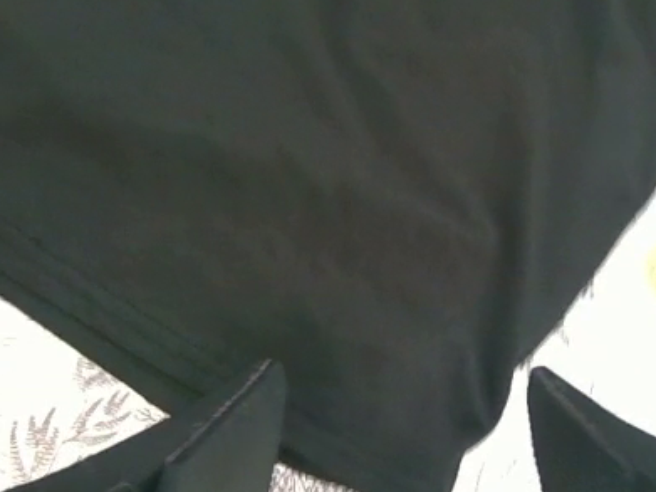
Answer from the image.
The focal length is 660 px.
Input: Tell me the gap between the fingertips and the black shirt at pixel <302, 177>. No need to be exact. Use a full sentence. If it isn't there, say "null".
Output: Distance from the claw tips to the black shirt at pixel <302, 177> is estimated at 5 inches.
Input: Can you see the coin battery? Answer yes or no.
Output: no
